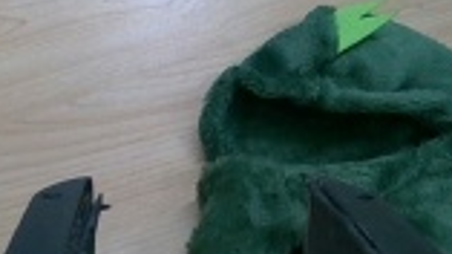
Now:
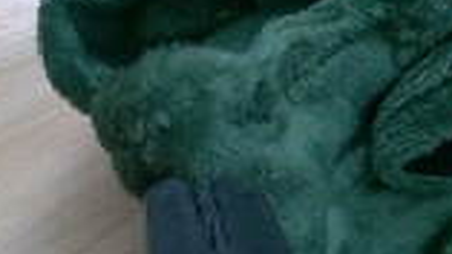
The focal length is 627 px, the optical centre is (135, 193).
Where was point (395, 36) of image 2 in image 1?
moved
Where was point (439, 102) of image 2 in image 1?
moved
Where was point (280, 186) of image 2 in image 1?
moved
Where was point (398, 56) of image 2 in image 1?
moved
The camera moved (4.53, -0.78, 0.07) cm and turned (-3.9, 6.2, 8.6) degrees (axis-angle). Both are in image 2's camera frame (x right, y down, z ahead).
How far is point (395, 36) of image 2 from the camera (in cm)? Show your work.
In image 1: it moved, so can't triangulate
Depth ≈ 14.5 cm
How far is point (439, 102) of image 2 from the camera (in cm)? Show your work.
In image 1: it moved, so can't triangulate
Depth ≈ 14.7 cm
